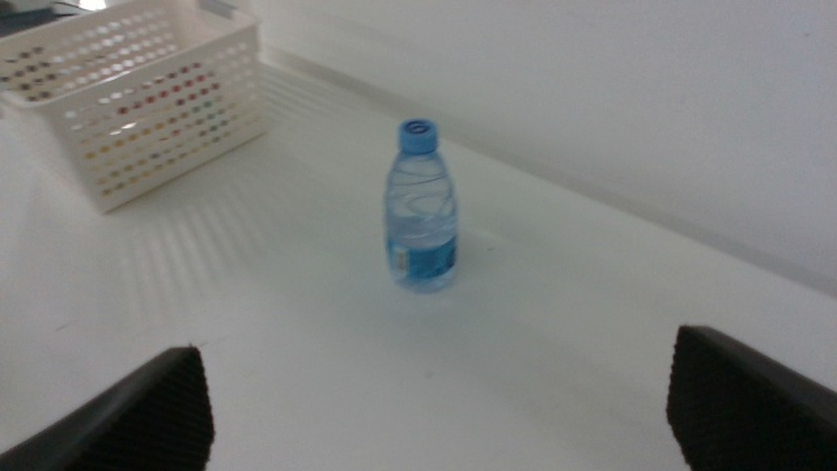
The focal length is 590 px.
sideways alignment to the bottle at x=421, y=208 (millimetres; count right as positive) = -3
